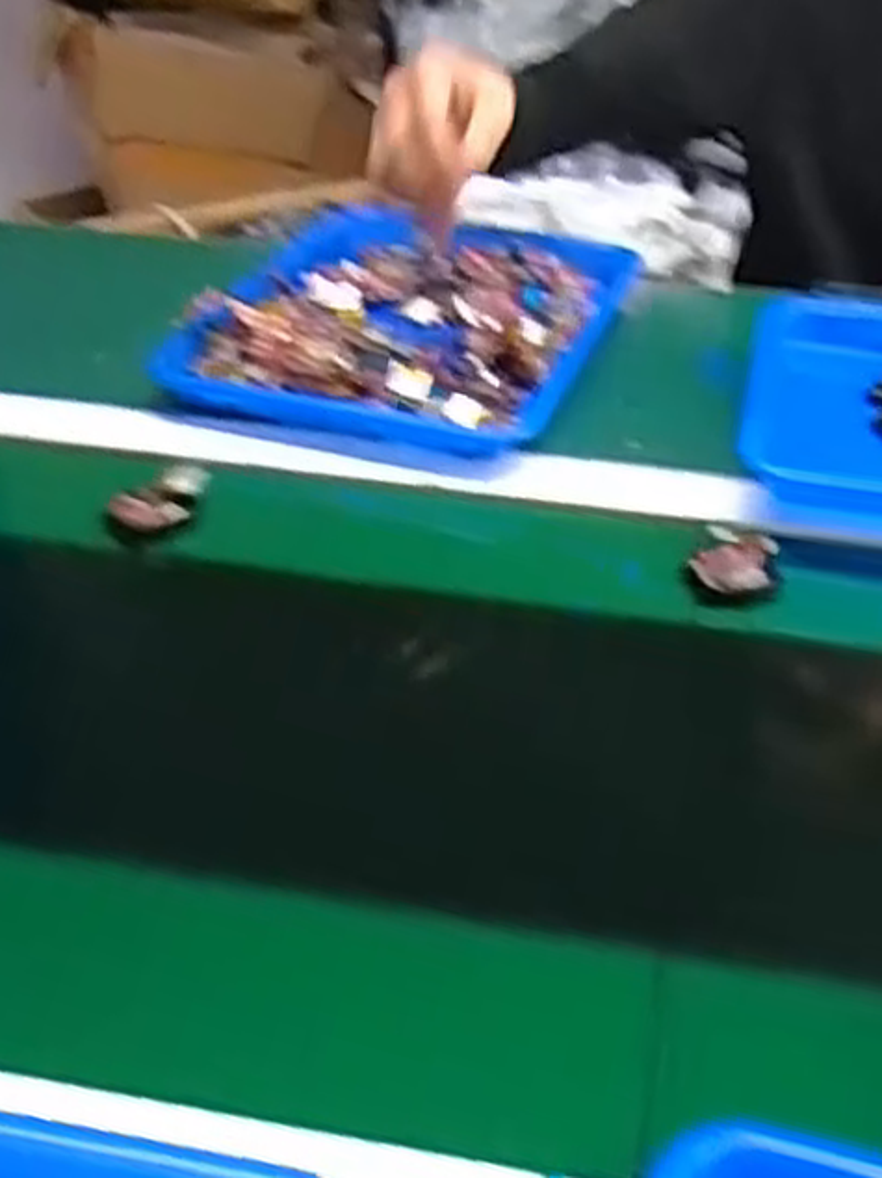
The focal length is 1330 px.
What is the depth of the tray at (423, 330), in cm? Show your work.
Edges: (148, 369), (637, 259)
True size ≈ 33.7 cm
Apparent size = sqrt((637 - 148)^2 + (369 - 259)^2) = 501 px
Depth = focal length * true size / apparent size = 1330 * 33.7 / 501 = 89.5 cm
